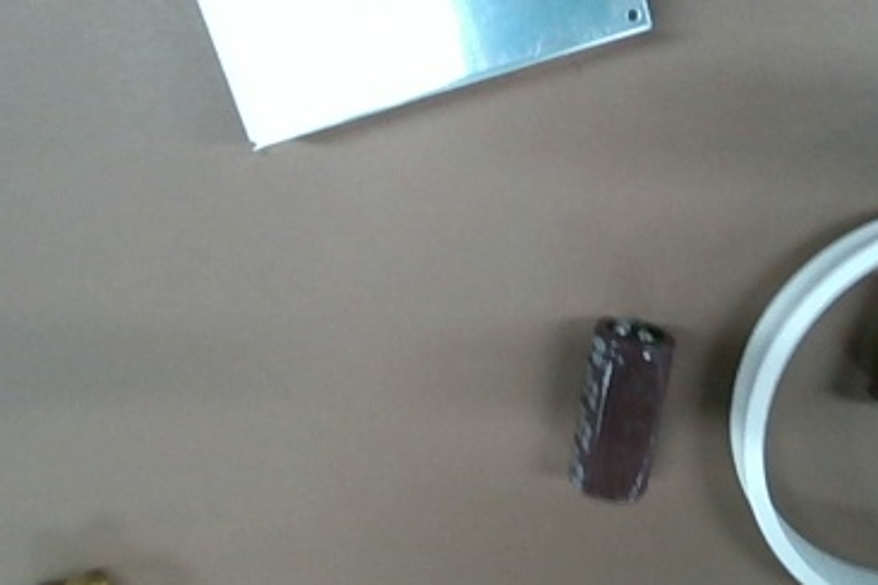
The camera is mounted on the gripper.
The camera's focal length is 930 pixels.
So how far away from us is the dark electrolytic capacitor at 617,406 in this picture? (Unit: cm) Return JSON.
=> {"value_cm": 32.8}
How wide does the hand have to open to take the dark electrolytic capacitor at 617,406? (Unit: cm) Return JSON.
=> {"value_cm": 2.7}
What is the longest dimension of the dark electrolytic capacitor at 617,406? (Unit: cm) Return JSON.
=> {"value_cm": 6.4}
